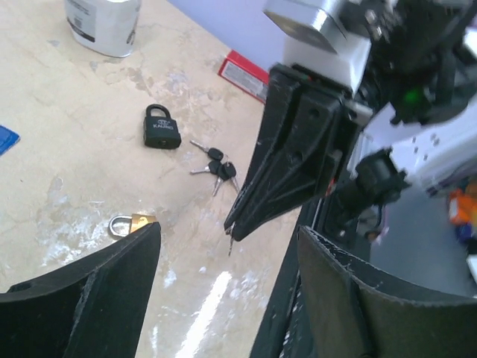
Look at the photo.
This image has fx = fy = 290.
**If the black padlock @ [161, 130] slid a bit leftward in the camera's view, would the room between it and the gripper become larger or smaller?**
larger

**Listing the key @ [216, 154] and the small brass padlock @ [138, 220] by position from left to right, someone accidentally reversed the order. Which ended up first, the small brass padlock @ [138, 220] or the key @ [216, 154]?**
the key

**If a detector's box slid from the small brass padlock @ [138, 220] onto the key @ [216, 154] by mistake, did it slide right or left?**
right

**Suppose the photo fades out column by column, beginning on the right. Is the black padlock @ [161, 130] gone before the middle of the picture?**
no

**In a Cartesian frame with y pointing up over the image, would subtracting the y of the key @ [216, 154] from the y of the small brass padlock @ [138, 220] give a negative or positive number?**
negative

